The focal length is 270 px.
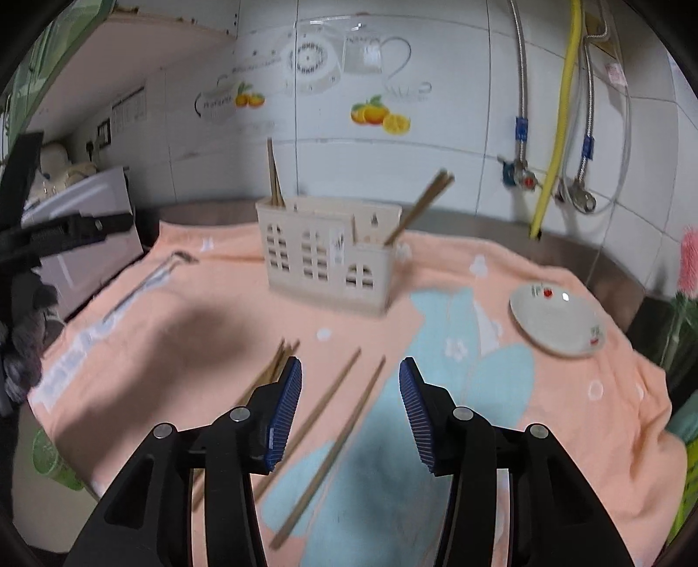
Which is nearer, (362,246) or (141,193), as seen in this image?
(362,246)

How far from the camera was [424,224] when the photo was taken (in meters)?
0.441

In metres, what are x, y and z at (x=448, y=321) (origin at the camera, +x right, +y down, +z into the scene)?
(0.146, 0.036, 0.371)

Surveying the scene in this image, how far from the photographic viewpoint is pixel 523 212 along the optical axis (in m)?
0.404

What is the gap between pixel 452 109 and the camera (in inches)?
13.24

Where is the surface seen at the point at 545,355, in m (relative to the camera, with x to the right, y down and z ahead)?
(0.280, 0.083, 0.299)

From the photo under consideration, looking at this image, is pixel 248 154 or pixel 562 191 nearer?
pixel 562 191

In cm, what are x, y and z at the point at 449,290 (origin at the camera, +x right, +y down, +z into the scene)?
(17.2, -1.1, 43.4)

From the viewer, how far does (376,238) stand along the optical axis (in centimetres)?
36.5

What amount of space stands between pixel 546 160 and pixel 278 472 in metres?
0.589

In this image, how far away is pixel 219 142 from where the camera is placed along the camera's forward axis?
0.436m

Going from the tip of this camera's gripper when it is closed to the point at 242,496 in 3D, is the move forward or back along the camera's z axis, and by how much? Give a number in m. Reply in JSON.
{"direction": "back", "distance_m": 0.083}

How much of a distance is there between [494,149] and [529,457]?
0.467 meters

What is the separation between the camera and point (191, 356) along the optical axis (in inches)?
11.84

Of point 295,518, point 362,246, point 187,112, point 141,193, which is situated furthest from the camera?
point 141,193

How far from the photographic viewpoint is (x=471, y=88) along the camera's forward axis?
30.4 centimetres

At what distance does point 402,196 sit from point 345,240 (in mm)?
194

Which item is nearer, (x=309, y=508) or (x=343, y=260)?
(x=309, y=508)

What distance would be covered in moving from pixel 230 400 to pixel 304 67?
1.688ft

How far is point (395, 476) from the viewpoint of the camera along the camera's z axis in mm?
196

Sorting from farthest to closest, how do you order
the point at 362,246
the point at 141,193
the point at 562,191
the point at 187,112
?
the point at 141,193 > the point at 187,112 > the point at 562,191 > the point at 362,246

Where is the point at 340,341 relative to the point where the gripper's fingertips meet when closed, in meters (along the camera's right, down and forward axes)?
(-0.010, 0.021, 0.209)

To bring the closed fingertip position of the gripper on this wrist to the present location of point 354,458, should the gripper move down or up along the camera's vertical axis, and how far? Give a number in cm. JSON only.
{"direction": "down", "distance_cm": 11.0}

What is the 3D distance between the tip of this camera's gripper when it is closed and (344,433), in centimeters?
14.0

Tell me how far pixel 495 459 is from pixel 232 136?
22.92 inches

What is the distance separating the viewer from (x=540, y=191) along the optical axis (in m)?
0.370

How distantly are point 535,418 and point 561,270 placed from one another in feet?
1.037
